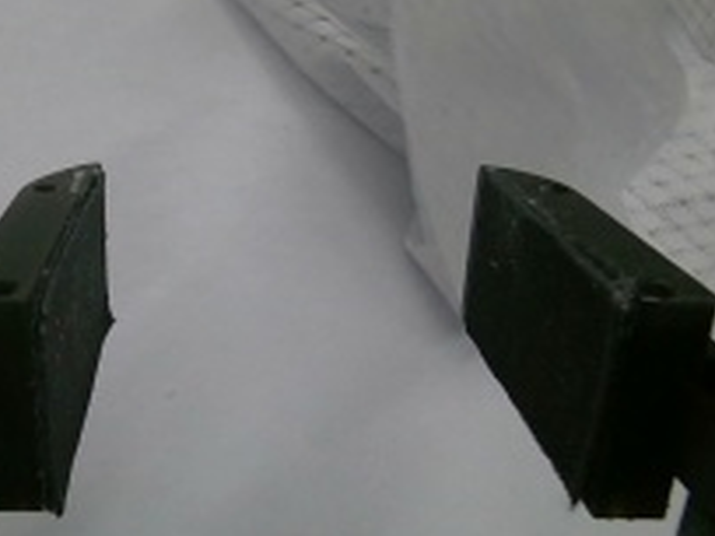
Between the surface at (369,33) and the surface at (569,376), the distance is 145mm.
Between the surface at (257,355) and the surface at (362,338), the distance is 28mm.
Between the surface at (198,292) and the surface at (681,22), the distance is 213mm.
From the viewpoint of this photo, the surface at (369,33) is 210mm away.
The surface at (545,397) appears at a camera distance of 93mm.
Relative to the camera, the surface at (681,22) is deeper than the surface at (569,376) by 201mm.
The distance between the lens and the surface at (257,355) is 170mm.
